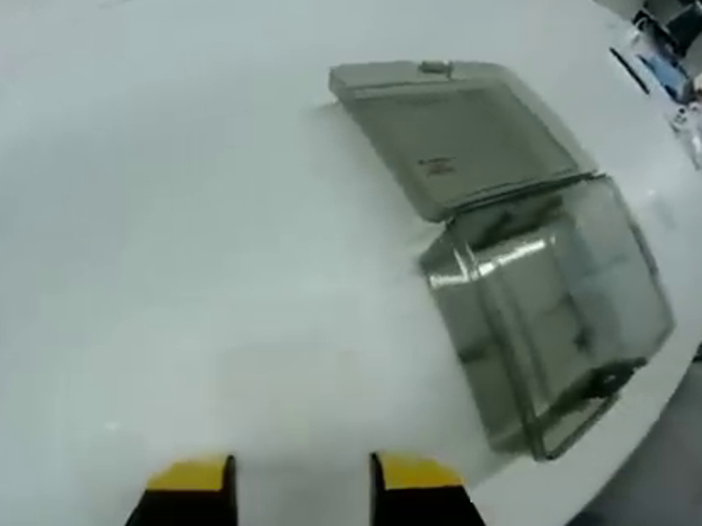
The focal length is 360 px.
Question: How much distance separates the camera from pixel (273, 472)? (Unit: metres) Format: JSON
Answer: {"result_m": 0.136}

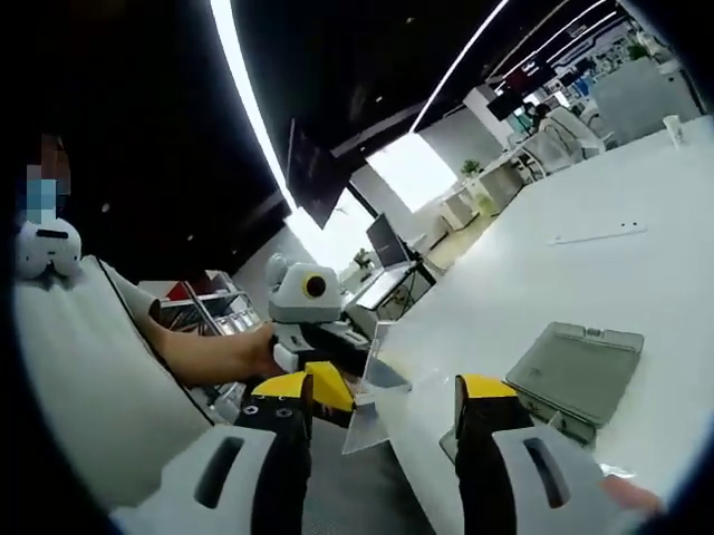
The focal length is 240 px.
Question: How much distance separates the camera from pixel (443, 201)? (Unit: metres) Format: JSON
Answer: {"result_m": 4.529}

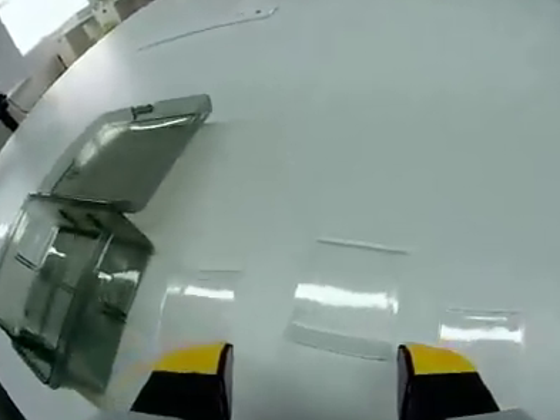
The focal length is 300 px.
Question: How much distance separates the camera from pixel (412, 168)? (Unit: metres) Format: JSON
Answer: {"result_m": 0.175}

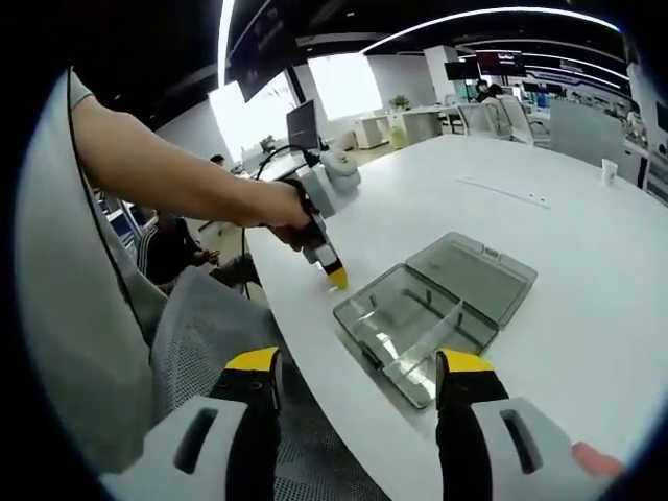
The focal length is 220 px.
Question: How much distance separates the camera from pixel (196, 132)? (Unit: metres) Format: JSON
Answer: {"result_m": 2.791}

